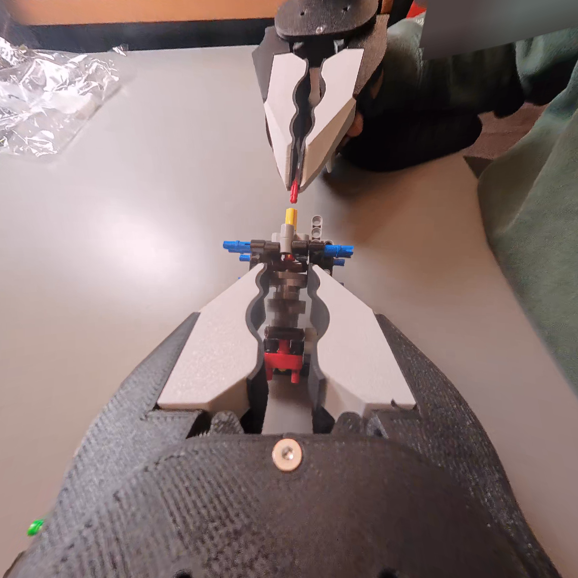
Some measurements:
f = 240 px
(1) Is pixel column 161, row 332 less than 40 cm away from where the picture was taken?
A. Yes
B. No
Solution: A
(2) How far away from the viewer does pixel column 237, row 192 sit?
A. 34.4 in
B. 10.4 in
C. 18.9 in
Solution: B
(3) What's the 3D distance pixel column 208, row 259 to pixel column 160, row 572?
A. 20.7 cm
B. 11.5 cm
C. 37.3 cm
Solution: A
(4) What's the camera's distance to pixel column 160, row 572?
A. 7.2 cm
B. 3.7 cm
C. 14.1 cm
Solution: B
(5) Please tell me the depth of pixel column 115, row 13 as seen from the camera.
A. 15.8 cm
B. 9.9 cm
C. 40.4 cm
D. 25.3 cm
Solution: C
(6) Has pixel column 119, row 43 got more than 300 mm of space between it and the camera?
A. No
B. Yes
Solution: B
